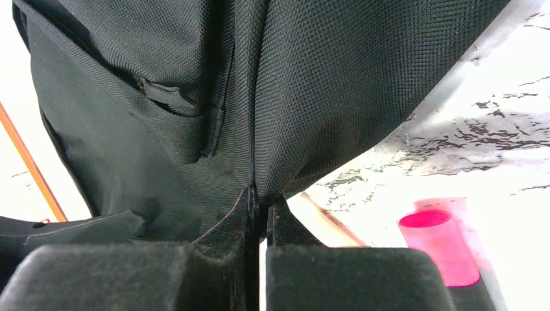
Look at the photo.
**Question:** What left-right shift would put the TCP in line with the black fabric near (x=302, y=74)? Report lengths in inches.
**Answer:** Right 0.6in.

